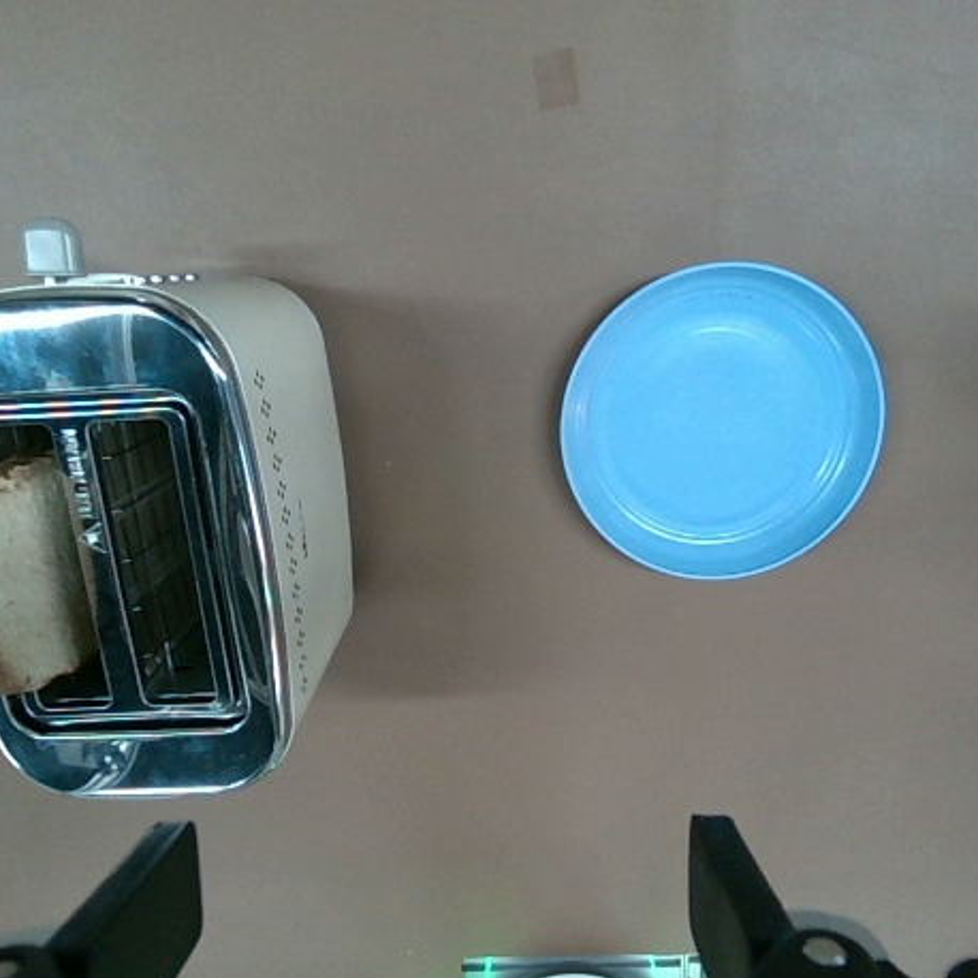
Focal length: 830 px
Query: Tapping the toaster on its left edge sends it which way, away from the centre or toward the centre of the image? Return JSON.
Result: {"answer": "toward the centre"}
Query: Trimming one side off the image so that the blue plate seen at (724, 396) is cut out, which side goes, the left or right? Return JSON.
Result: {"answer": "right"}
